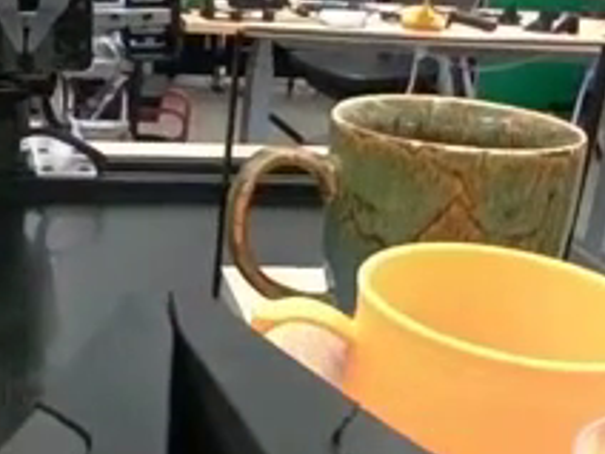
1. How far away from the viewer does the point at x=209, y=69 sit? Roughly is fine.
353 cm
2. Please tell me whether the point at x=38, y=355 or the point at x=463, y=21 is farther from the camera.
the point at x=463, y=21
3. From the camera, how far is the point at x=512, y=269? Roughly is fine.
34 cm
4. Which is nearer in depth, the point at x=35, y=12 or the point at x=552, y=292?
the point at x=552, y=292
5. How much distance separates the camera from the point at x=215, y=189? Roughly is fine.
79 cm
